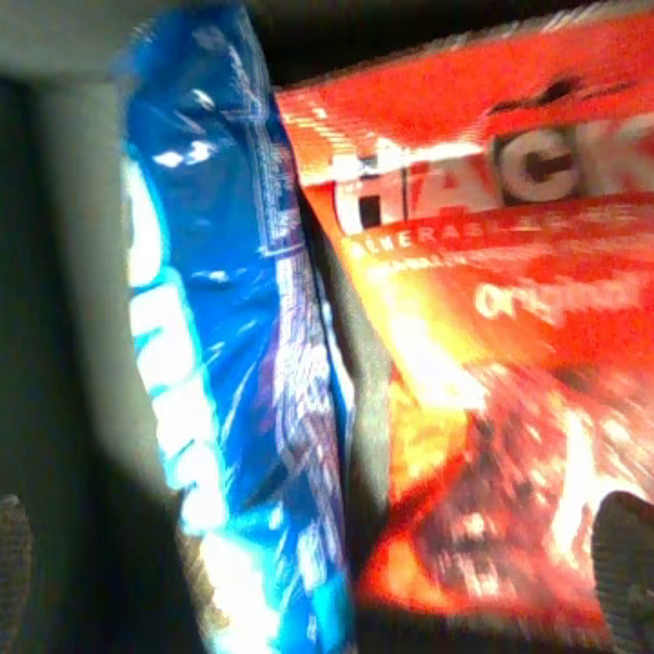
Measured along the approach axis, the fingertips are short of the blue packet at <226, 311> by 56 mm.
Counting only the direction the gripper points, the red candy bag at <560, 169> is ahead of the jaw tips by 58 mm.
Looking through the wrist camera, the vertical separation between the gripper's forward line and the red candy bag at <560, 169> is 49 mm up.
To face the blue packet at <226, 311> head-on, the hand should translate 18 mm to the left and 16 mm up.
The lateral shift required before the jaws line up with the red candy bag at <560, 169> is 55 mm to the right.
